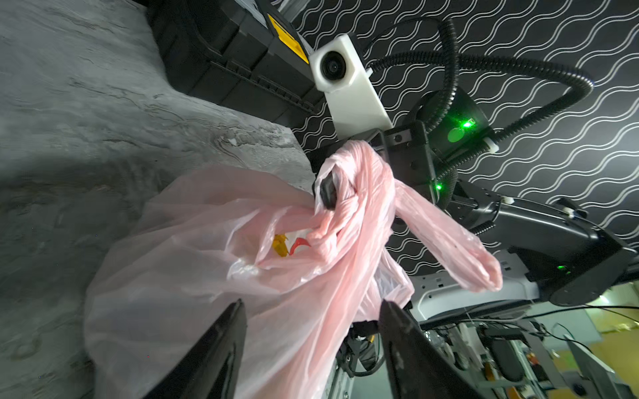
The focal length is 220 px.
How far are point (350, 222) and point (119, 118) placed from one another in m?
0.35

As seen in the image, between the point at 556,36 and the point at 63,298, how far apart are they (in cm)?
90.2

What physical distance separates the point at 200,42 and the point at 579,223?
1.924ft

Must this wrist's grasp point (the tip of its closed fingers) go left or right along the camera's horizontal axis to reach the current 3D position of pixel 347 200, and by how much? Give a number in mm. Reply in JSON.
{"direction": "right", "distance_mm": 20}

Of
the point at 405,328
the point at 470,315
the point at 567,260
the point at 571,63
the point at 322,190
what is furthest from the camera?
the point at 571,63

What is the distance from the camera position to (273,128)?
2.134 feet

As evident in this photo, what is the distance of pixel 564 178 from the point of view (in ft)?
1.74

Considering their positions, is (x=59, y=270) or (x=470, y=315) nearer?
(x=59, y=270)

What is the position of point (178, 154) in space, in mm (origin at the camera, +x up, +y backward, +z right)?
(52, -356, -216)

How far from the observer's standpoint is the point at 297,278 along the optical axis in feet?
0.45

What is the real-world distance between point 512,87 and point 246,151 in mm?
644

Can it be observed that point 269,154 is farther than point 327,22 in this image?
No

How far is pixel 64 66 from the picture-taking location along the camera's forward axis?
28.1 cm

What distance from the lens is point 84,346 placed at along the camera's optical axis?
0.19 m

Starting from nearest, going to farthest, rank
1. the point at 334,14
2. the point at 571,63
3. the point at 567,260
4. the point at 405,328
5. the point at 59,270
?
the point at 405,328 → the point at 59,270 → the point at 567,260 → the point at 571,63 → the point at 334,14

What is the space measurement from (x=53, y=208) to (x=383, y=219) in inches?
12.03

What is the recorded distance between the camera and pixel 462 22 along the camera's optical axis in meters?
0.55

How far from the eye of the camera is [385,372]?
0.45 m

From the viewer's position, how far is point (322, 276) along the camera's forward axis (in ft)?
0.44

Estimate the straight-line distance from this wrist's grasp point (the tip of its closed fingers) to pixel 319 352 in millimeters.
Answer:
47

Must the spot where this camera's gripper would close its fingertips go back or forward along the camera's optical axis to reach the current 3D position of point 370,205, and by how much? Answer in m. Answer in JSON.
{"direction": "forward", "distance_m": 0.043}

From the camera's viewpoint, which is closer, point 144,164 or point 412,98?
point 144,164

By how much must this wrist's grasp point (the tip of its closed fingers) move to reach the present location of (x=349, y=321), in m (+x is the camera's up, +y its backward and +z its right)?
(-0.022, -0.036, 0.020)

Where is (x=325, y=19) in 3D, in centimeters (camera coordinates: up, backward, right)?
(49.0, -68.8, 3.3)

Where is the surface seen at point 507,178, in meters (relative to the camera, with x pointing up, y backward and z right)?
(0.025, -0.577, 0.499)

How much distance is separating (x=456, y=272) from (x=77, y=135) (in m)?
0.40

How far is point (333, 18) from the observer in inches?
26.75
